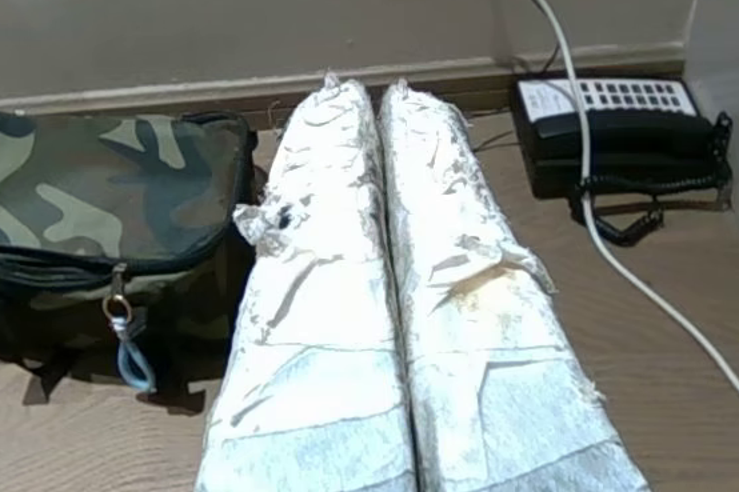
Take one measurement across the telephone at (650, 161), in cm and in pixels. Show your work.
Physical size ~ 21.7 cm
Endpoints: (524, 161), (727, 161)
Size in pixels = 727 - 524 = 203 px
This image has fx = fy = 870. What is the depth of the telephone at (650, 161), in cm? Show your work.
Depth = focal length * physical size / size in pixels = 870 * 21.7 / 203 = 93.0 cm
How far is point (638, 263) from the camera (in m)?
0.909
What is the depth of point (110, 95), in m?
1.081
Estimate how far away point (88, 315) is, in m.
0.798
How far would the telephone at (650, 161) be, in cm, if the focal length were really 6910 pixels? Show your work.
Depth = focal length * physical size / size in pixels = 6910 * 21.7 / 203 = 738.7 cm
